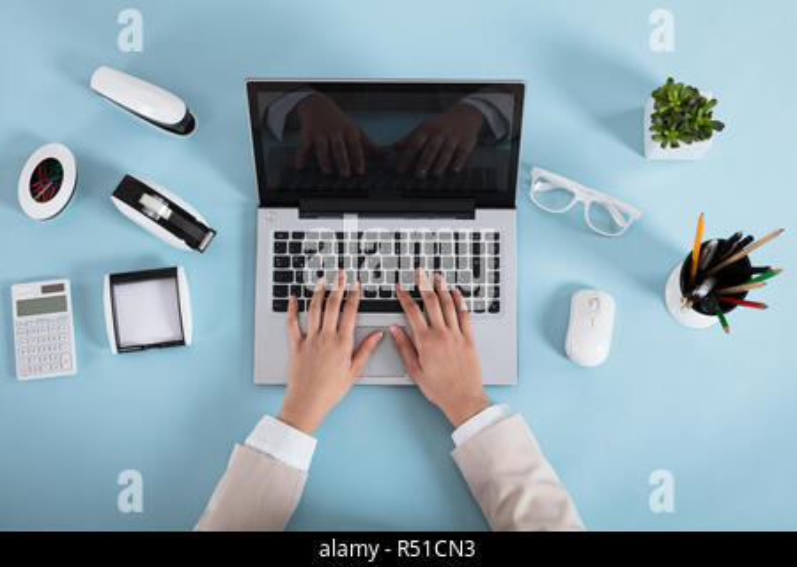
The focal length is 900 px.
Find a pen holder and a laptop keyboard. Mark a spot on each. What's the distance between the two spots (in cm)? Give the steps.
Pen holder: pixel (695, 310), depth ≈ 112.2 cm
Laptop keyboard: pixel (388, 264), depth ≈ 114.5 cm
Gap across the image ≈ 38.5 cm
Depth gap = 114.5 − 112.2 = 2.3 cm
Total distance = √(gap across the image² + depth gap²) = √(38.5² + 2.3²) = 38.6 cm
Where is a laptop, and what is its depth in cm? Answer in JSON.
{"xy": [388, 208], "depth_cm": 114.1}
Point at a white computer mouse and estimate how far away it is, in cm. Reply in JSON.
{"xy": [590, 326], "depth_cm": 112.0}
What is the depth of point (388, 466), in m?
1.12
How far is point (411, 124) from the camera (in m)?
1.06
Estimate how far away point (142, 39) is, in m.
1.21
